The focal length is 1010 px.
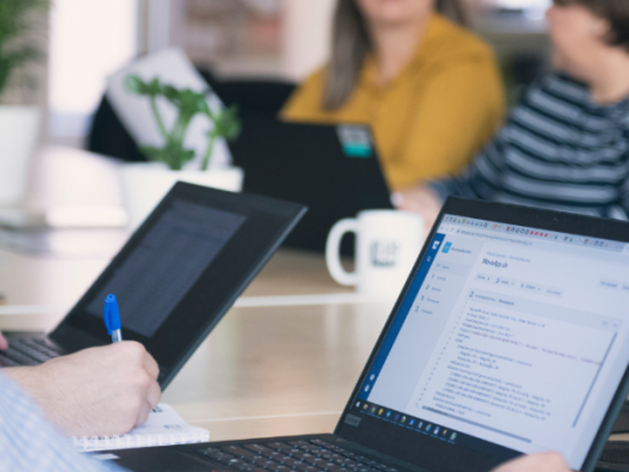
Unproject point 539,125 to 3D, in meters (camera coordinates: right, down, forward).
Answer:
(0.50, -0.25, 2.27)

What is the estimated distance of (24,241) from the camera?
6.20 feet

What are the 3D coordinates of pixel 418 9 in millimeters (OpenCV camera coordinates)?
(258, -564, 2517)

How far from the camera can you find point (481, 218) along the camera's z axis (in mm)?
782

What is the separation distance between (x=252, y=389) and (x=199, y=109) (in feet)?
2.12

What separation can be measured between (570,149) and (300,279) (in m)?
0.83

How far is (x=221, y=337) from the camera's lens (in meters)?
1.23

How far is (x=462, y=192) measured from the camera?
7.75 feet

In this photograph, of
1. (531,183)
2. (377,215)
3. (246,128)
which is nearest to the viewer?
(377,215)

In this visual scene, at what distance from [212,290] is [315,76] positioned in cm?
189

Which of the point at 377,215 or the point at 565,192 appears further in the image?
the point at 565,192

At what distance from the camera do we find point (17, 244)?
186cm

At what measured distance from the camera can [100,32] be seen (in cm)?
765

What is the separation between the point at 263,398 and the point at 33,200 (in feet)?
5.24

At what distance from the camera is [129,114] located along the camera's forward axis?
223cm

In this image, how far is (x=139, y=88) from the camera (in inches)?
61.3

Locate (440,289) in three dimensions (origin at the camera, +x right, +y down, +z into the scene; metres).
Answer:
(0.10, 0.04, 0.78)

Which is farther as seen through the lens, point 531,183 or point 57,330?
point 531,183

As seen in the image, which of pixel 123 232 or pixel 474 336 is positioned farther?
pixel 123 232

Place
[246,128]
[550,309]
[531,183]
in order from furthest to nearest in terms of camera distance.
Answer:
[531,183] → [246,128] → [550,309]

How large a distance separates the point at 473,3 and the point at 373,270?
13.3 feet

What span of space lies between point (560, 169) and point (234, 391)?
4.48ft

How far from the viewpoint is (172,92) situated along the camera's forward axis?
1.54 meters
